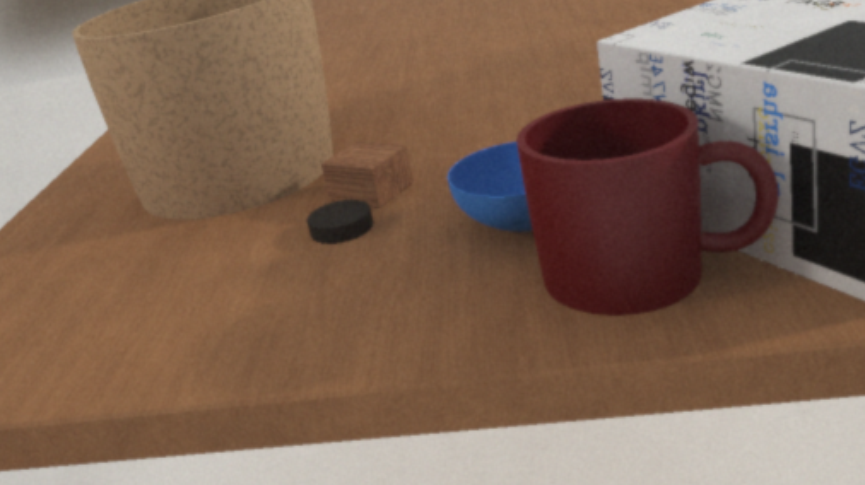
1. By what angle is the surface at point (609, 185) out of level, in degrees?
89 deg
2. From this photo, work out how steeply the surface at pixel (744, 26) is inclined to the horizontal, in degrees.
0 deg
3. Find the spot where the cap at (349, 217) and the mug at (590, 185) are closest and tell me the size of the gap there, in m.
0.133 m
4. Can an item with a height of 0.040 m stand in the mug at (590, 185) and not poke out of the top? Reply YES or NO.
YES
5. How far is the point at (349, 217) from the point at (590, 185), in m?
0.207 m
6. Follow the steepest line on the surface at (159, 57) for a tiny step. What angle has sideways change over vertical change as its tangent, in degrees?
1 deg
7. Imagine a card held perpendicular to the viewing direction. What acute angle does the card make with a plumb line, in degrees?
26 deg
